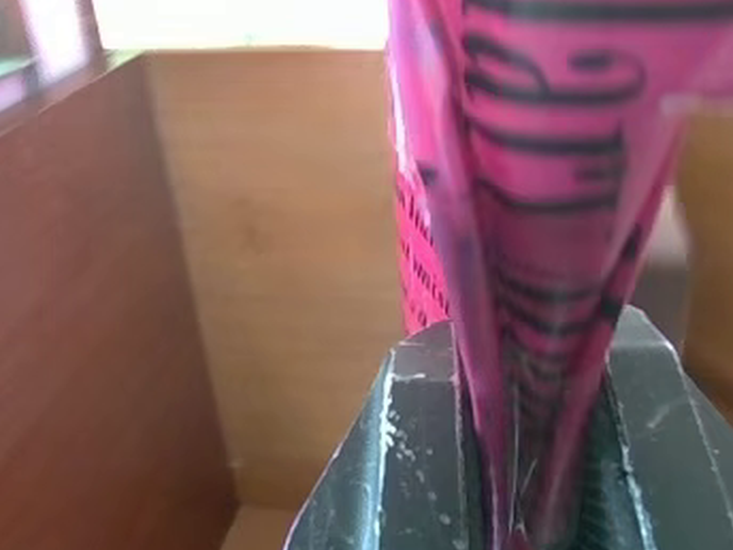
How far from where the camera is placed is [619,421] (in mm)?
65

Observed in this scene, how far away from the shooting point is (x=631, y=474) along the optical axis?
61 mm

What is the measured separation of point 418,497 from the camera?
0.198ft

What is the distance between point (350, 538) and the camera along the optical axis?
60 millimetres

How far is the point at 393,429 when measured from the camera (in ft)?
0.21

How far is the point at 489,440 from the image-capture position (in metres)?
0.06

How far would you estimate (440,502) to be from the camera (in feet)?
0.20

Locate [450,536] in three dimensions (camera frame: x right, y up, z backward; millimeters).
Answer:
(6, -18, -58)

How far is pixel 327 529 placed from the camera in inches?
2.42

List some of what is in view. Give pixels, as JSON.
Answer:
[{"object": "pink book", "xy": [569, 94]}]

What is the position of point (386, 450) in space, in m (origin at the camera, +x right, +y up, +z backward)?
(0.002, -0.013, -0.064)
